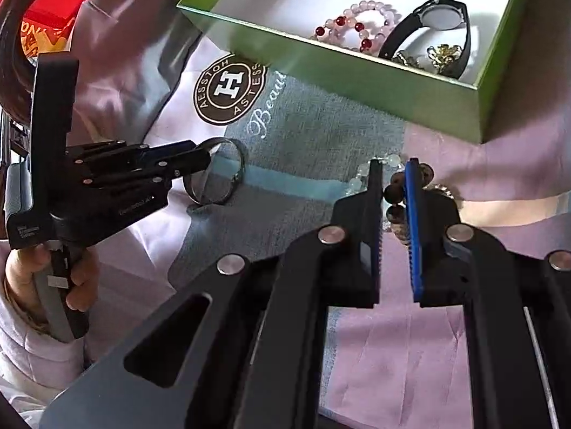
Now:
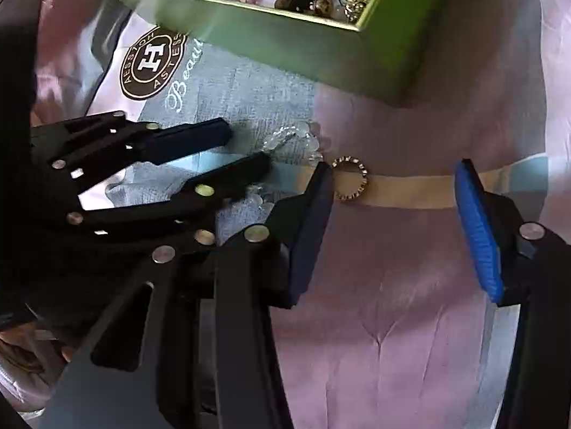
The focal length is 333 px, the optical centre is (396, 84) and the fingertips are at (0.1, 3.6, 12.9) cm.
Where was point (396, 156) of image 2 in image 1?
[479, 185]
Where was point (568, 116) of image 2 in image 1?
out of view
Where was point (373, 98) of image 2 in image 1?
[457, 137]
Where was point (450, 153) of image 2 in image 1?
[522, 183]
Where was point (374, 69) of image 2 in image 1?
[466, 115]
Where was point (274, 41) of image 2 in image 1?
[364, 82]
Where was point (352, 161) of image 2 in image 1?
[441, 188]
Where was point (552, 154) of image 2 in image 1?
out of view
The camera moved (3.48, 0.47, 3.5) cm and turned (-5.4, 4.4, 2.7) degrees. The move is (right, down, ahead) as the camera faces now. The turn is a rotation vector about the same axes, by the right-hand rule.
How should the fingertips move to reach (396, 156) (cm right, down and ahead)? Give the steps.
Match in image 1: (479, 185)
Lens distortion: too large to triangulate
Estimated depth ~ 15.4 cm
Right of the camera = (x - centre x) * depth / focal length = (396 - 396) * 15.4 / 333 = 0.0 cm
Down from the camera = (y - centre y) * depth / focal length = (156 - 84) * 15.4 / 333 = 3.3 cm
Offset = (right, down, depth) - fingertips = (0.0, 3.3, 15.4) - (0.1, 3.6, 12.9) = (-0.1, -0.3, 2.5) cm
Between the fingers? no
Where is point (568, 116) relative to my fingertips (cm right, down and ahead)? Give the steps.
Match in image 1: out of view, so can't triangulate
Estimated depth ~ 12.9 cm
Right of the camera ~ 7.4 cm
Down from the camera ~ 1.4 cm
Offset = (right, down, depth) - fingertips = (7.4, 1.4, 12.9) - (0.1, 3.6, 12.9) = (7.3, -2.2, 0.0) cm
Between the fingers? no
